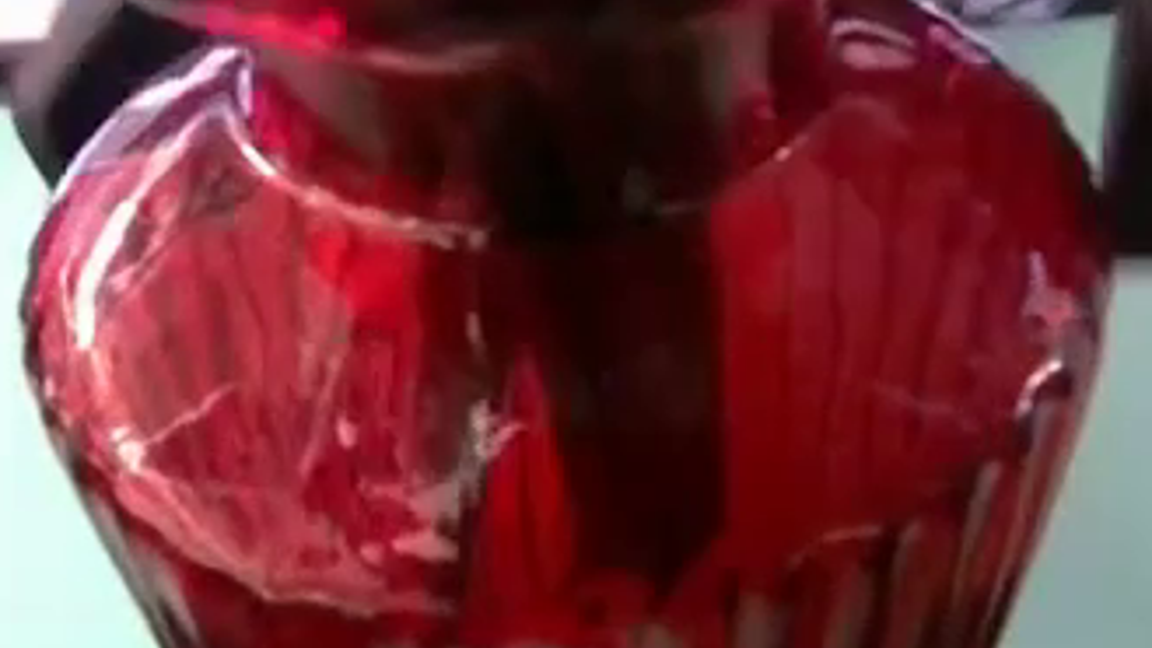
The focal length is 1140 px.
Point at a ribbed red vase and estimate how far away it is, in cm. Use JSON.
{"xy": [561, 506], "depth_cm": 5.6}
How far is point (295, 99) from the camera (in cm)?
5.6
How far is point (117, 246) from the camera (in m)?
0.066
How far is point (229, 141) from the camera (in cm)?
6.4
